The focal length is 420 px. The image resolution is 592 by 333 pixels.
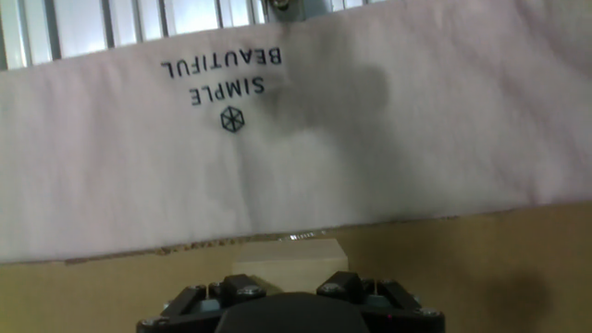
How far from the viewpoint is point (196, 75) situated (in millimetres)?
289

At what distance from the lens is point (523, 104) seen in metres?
0.287

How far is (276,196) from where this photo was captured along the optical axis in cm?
29.1

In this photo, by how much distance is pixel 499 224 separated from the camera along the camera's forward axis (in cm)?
28.7

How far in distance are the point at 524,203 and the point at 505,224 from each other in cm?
2.0

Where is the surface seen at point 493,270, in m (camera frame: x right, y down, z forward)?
(0.133, 0.074, 0.287)

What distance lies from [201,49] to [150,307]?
0.181 meters

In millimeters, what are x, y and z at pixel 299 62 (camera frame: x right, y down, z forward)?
(0, -69, 288)

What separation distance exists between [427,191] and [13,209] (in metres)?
0.288

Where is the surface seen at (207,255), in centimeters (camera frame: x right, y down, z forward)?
(-6.3, 6.4, 28.9)

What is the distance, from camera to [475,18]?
28.8cm

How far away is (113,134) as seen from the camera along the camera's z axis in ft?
0.956

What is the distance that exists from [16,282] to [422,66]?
0.318 m

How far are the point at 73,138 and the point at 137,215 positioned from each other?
0.228ft

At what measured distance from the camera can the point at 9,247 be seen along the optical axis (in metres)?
0.292

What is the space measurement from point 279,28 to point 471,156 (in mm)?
158

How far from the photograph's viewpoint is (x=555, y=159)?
0.945 feet

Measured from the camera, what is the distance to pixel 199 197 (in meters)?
0.292
